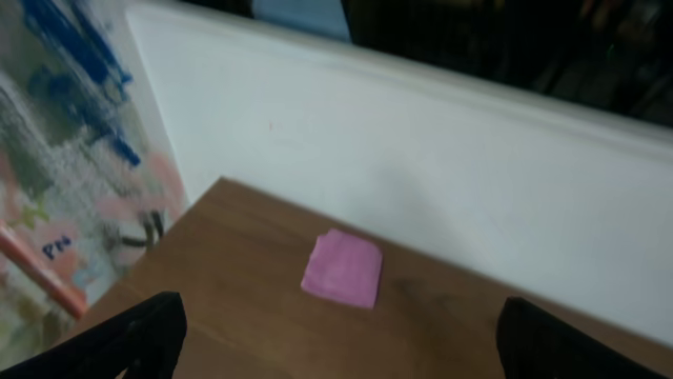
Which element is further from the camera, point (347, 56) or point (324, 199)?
point (324, 199)

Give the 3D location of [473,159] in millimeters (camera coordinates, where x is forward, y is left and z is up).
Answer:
(625, -246, 56)

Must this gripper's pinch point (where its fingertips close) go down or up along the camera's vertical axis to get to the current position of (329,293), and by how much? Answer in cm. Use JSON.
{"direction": "down", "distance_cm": 17.4}

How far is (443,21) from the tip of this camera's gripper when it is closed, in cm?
55.8

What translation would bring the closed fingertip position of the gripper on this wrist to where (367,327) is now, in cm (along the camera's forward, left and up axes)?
(56.0, -5.5, -23.1)

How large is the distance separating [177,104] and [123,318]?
90.3 centimetres

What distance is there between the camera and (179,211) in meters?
1.151

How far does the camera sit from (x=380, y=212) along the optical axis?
2.649 ft

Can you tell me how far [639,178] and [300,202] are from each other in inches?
27.07

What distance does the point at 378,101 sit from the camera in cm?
63.0

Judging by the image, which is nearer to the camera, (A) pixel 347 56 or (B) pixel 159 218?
(A) pixel 347 56

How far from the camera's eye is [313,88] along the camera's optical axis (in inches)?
26.33

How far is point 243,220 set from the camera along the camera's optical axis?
32.41 inches

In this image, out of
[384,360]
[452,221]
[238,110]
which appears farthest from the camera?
[238,110]

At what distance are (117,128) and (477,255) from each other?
90.5 cm

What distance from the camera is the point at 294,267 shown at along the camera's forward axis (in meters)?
0.740

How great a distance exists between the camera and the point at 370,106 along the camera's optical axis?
0.643m

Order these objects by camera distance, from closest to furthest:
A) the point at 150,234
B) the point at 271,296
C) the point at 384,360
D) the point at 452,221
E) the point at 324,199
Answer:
the point at 384,360
the point at 271,296
the point at 452,221
the point at 324,199
the point at 150,234

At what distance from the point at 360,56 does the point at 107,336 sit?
0.602 m

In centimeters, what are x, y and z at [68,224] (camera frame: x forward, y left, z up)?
(80.7, 64.6, -8.3)

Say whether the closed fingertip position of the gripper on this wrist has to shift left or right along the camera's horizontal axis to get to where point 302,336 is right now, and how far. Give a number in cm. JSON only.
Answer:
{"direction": "left", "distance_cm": 6.8}

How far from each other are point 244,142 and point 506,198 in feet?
1.982

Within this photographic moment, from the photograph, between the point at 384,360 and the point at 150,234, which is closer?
the point at 384,360

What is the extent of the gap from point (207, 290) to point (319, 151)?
372 mm

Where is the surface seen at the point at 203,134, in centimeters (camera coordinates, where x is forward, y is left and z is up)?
(89.5, 35.7, 14.7)

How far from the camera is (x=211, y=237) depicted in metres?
0.782

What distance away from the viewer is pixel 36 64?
24.50 inches
